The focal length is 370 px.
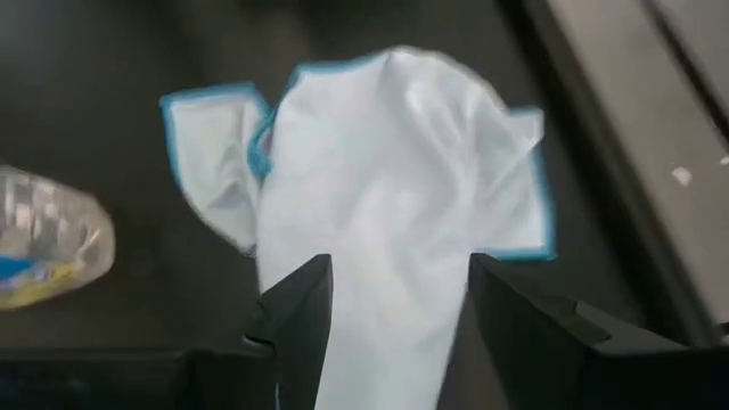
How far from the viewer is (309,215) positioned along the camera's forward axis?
209mm

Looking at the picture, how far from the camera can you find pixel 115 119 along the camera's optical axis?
258mm

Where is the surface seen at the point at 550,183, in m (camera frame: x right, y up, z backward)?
(0.131, 0.017, -0.259)

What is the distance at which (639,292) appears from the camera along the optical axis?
0.791ft

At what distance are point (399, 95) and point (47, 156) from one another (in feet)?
0.796

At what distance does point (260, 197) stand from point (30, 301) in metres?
0.140

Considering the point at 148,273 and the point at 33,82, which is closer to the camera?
the point at 148,273

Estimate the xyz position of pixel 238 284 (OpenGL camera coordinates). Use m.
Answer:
(-0.080, -0.048, -0.230)

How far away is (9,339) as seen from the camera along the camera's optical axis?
8.51 inches

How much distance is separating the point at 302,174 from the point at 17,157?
202 mm

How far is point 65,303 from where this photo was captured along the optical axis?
0.732 ft

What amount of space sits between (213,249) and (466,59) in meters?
0.230

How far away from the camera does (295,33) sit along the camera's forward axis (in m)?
0.283

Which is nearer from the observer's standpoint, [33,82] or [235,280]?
[235,280]

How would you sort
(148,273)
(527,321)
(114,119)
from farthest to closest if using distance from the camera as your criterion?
(114,119) > (148,273) > (527,321)

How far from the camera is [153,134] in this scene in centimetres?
25.5

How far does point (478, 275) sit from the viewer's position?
99mm
